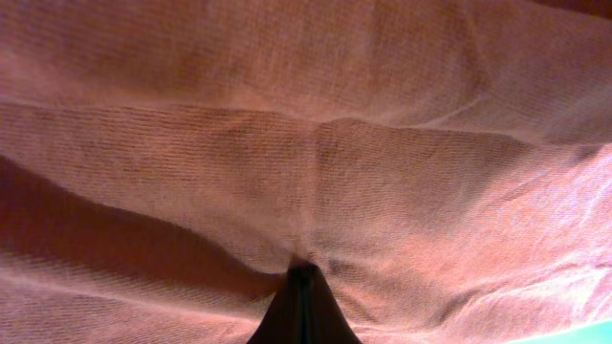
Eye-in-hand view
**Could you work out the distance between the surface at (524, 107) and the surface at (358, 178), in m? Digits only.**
0.048

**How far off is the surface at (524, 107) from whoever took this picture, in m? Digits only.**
0.081

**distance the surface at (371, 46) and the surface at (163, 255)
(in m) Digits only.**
0.069

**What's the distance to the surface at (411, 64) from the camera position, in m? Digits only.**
0.066

